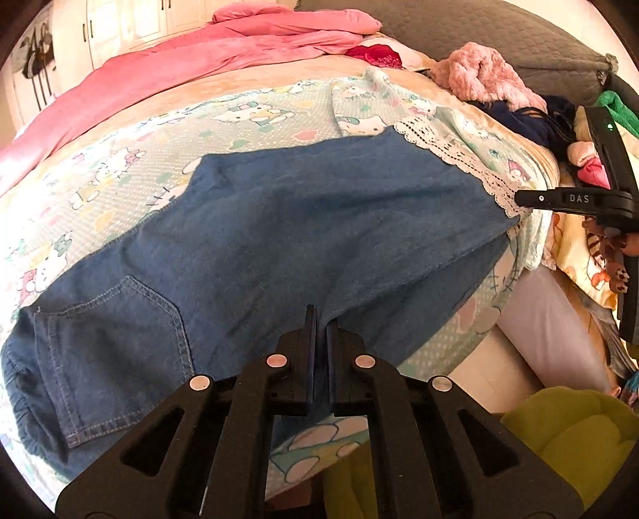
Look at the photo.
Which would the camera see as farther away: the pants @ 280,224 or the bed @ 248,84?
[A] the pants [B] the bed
B
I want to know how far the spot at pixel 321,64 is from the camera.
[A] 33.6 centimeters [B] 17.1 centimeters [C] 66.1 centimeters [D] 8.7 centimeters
C
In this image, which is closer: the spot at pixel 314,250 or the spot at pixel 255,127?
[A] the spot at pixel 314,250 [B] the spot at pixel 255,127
A
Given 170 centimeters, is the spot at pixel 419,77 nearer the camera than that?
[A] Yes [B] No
A
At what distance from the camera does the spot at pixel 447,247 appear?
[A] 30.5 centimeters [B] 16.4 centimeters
B
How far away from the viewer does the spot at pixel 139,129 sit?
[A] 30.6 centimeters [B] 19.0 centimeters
A
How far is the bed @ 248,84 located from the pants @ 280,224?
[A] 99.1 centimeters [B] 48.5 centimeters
B
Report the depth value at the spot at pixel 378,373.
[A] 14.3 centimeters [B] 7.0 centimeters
B
